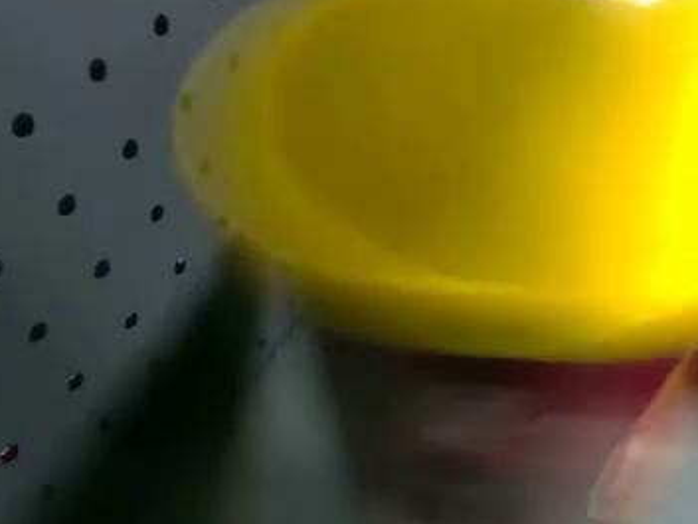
Between the point at column 91, row 194 and the point at column 74, row 410, how far is it?
[a] 0.8 in [b] 2.7 in [c] 1.4 in
[b] 2.7 in
Could you estimate how far the point at column 16, row 167 is from the camera?
[a] 6.6 in [b] 10.1 in
[a] 6.6 in
What's the distance to the point at column 68, row 196 from the camera position?
[a] 4.0 in [b] 7.3 in
[b] 7.3 in
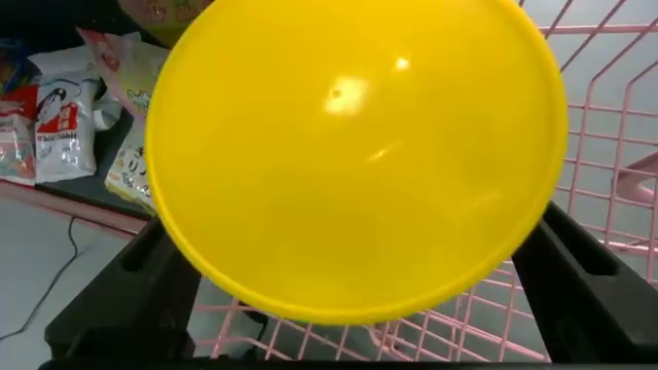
Between the point at column 38, row 155 and the point at column 65, row 77, how far is it?
[a] 5.4 in [b] 8.9 in [c] 14.7 in
[a] 5.4 in
Could you estimate how far the point at column 112, row 148 is from the camera?
[a] 11.4 in [b] 21.1 in [c] 38.8 in [d] 6.2 in
[b] 21.1 in
What's the distance to the point at column 28, row 182 from the camera position?
[a] 15.1 in [b] 51.0 in [c] 22.6 in [d] 34.0 in
[c] 22.6 in
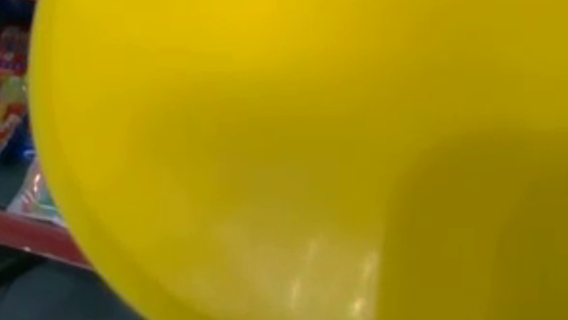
Between the point at column 10, row 58 and the point at column 8, row 192, how far is it?
[a] 7.3 in [b] 3.5 in
[a] 7.3 in
Could you estimate how far the point at column 64, row 284 is from the camera?
[a] 45.0 in [b] 11.9 in [c] 28.9 in [d] 18.5 in
[a] 45.0 in
What's the distance to the point at column 12, row 200 from the camera position?
[a] 42.1 in [b] 29.8 in [c] 59.6 in
[b] 29.8 in
